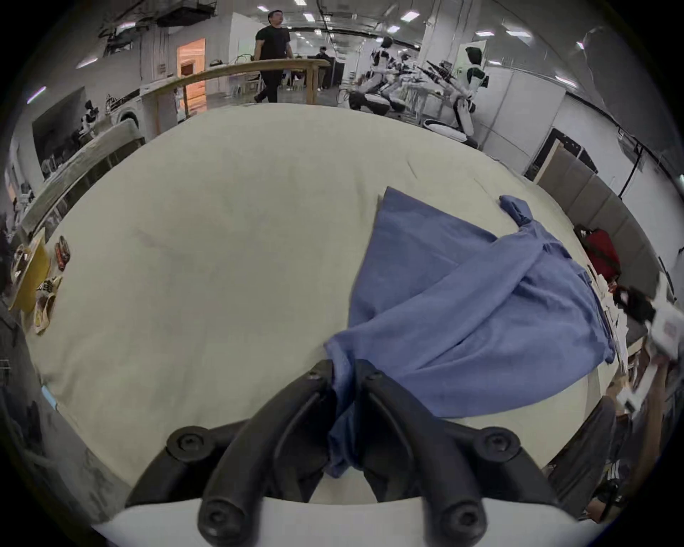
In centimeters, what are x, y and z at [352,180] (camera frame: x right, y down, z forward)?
(1.6, -13.7, 27.8)

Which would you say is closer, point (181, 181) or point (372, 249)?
point (372, 249)

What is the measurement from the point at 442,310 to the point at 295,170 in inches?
10.77

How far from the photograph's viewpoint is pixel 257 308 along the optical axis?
0.147m

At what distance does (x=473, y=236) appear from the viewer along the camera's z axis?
9.57 inches

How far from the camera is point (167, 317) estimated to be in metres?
0.126

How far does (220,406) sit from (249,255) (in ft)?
0.424

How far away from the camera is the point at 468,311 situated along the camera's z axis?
152mm

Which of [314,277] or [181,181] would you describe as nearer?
[314,277]

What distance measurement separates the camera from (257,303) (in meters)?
0.149

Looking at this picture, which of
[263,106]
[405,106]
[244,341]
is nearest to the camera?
[244,341]

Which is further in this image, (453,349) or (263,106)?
(263,106)

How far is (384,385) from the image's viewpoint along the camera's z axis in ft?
0.266

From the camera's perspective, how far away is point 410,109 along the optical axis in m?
3.193

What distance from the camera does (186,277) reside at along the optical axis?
0.492 ft

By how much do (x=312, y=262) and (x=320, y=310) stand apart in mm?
46

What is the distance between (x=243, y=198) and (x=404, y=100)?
5059 mm

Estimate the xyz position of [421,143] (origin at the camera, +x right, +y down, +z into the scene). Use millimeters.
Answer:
(251, -412, 521)

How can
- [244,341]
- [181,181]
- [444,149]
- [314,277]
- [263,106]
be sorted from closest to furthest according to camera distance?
[244,341] → [314,277] → [181,181] → [444,149] → [263,106]

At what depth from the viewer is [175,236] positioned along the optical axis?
17.4cm

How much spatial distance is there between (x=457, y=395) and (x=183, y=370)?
206mm

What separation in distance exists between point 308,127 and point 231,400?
586 millimetres

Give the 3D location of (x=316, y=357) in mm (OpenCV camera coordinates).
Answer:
(-18, 58, 133)
